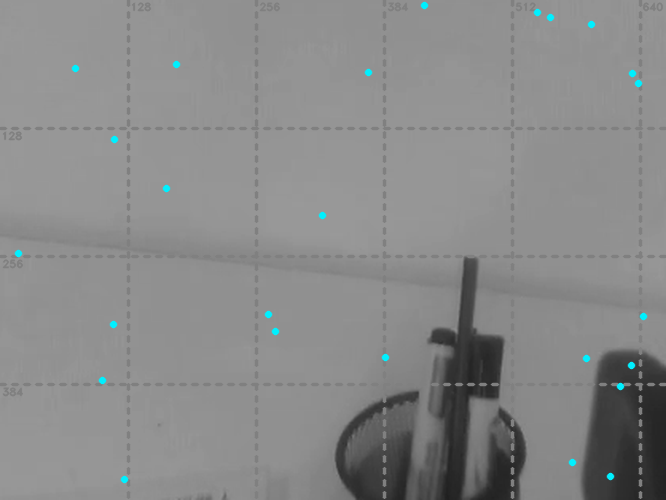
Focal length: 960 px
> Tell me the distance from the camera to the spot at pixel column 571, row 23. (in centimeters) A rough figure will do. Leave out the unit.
63
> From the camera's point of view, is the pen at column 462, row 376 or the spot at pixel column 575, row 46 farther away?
spot at pixel column 575, row 46
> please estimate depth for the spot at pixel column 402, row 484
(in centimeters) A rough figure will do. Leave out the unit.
49
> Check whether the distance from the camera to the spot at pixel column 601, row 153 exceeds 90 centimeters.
No.
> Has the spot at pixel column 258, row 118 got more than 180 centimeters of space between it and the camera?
No.
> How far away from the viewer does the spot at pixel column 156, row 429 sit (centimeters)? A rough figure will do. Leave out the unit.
68
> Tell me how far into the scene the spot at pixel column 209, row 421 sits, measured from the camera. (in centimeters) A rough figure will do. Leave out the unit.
68
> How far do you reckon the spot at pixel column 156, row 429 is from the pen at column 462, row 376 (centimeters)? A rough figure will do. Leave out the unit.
28
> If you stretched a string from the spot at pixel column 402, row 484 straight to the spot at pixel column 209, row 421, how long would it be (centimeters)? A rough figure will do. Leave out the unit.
23
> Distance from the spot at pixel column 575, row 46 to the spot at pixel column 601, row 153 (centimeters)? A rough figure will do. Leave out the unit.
8
